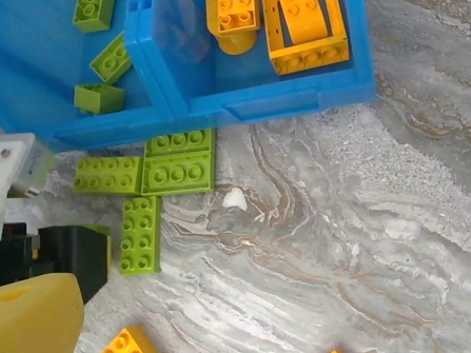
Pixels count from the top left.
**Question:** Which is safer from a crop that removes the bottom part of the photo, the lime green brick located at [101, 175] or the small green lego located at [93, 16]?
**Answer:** the small green lego

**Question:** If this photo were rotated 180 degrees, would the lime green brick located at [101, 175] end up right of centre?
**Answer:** yes

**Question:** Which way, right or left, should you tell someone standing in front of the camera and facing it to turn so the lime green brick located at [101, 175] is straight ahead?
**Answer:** right

